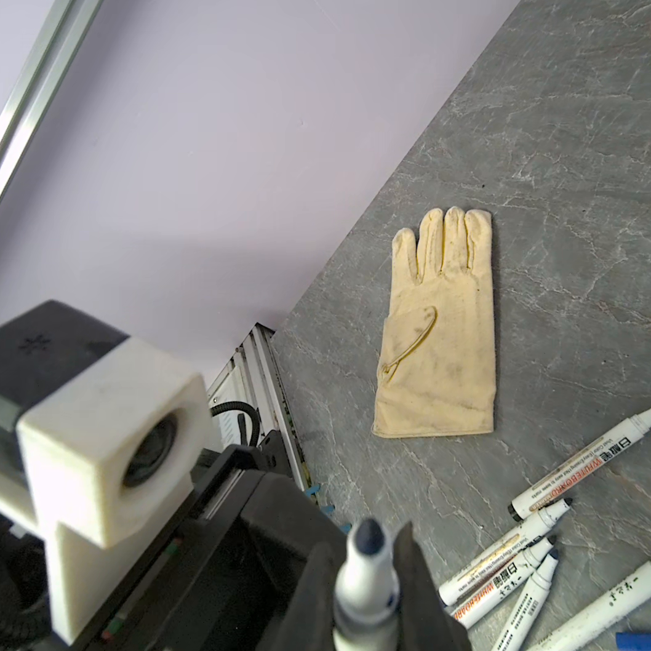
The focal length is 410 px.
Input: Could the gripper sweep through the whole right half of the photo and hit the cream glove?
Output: Yes.
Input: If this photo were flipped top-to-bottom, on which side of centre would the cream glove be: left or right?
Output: Right.
